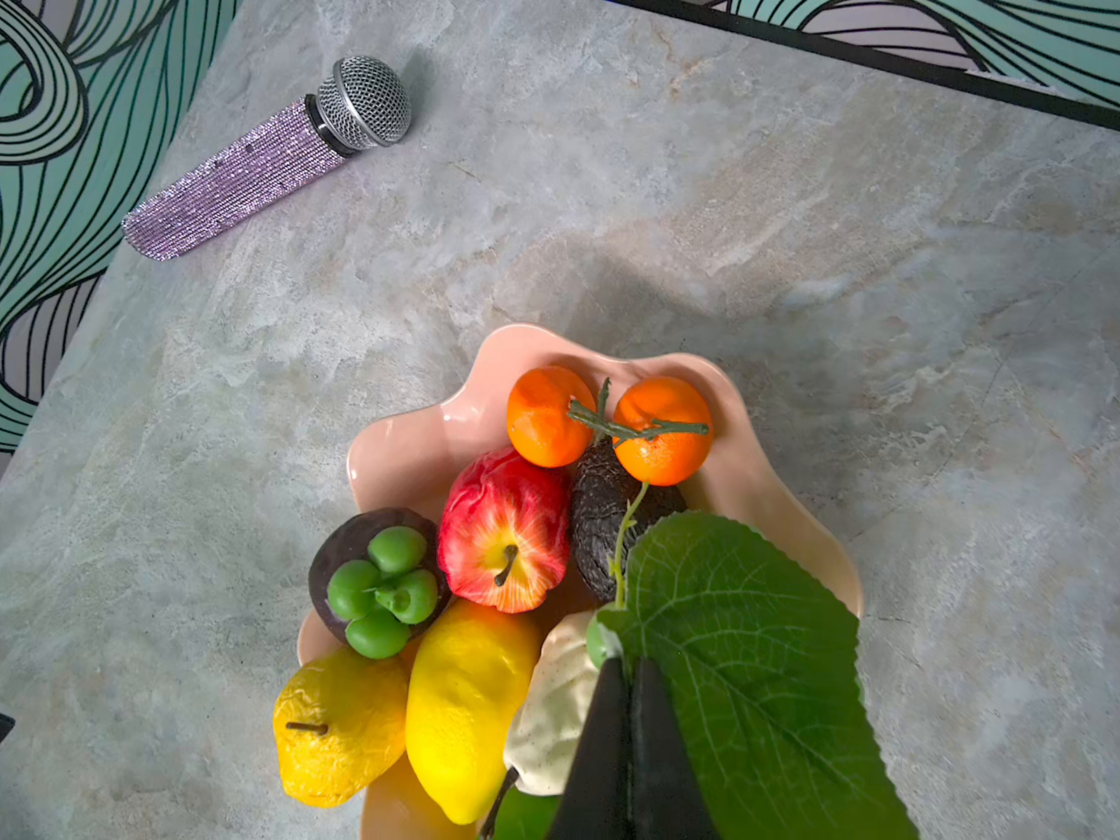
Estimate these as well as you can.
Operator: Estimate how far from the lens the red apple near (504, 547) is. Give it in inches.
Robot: Approximately 8.2 in
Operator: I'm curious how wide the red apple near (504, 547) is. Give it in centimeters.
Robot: Approximately 5.8 cm
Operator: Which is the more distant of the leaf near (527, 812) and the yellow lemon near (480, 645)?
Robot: The yellow lemon
